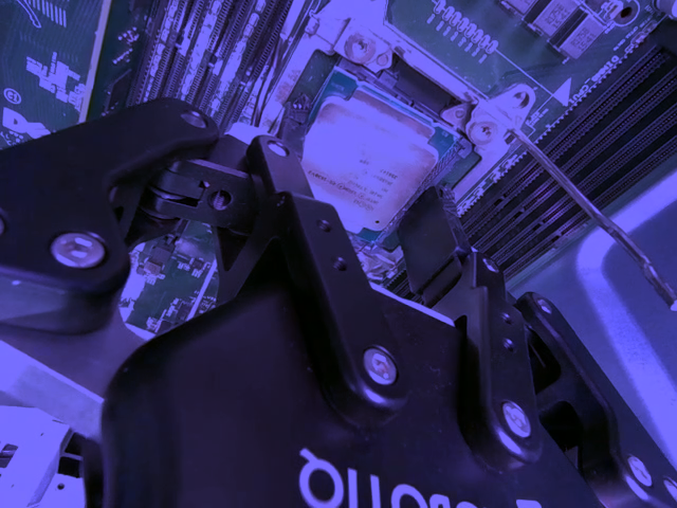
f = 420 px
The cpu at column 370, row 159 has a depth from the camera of 0.139m.
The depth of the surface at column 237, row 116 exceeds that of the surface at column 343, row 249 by 0.047m.
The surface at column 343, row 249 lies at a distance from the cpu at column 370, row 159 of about 0.060m.
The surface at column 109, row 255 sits 0.064m from the camera.
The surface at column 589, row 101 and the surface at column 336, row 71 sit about 0.078m from each other.
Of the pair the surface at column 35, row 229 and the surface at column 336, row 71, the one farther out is the surface at column 336, row 71.
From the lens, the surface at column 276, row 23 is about 0.117m away.
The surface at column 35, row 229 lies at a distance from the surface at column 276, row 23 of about 0.087m.
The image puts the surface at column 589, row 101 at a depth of 0.128m.
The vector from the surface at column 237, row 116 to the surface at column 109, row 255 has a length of 0.083m.
